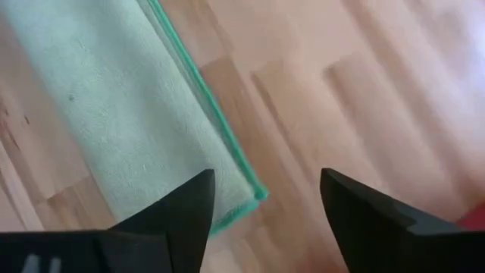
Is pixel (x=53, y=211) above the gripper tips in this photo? No.
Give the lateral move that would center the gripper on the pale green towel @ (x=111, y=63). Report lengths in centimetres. Left 11.0cm.
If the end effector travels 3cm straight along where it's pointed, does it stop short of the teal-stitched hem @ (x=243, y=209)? Yes.
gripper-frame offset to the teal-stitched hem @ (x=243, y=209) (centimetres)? Left 1.3cm, down 5.2cm, forward 4.8cm.
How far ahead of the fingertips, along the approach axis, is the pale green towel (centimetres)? ~9.0cm.
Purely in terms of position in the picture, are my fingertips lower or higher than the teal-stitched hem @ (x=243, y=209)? Higher.
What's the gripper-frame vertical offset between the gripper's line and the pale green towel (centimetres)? Up 4.4cm.
